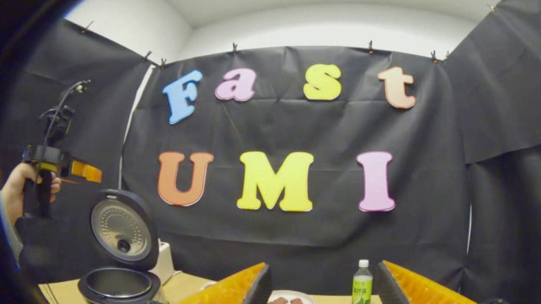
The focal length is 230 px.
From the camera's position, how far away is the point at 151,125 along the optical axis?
113.3cm

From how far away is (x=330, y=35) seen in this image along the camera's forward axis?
4.456 ft

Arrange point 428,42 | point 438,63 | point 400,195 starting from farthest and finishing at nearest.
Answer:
point 428,42
point 438,63
point 400,195

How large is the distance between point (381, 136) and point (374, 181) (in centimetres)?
25.5

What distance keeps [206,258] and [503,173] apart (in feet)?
4.655

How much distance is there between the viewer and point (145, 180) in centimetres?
104.3

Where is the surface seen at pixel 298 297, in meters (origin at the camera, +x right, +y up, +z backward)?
(0.071, -0.594, -0.627)

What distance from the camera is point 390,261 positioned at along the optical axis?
75.2 centimetres

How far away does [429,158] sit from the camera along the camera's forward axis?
0.835 metres

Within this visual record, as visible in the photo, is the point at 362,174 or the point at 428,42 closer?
the point at 362,174

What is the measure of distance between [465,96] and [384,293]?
3.937ft

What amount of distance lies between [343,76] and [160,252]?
131.4 centimetres

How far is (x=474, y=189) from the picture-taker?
658 mm

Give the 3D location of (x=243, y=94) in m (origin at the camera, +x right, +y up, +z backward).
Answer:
(-0.158, 0.352, -1.147)

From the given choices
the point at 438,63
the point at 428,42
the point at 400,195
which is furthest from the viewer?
the point at 428,42

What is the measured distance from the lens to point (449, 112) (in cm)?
85.6

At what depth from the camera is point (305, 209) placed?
3.115 ft

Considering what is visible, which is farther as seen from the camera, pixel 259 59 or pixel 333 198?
pixel 259 59

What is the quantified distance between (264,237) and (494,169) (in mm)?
1102

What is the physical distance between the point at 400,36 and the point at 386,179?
1.327m

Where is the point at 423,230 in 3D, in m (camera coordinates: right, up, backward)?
(0.671, -0.389, -0.741)

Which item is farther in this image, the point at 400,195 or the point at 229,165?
the point at 229,165

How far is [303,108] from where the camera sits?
3.605 ft
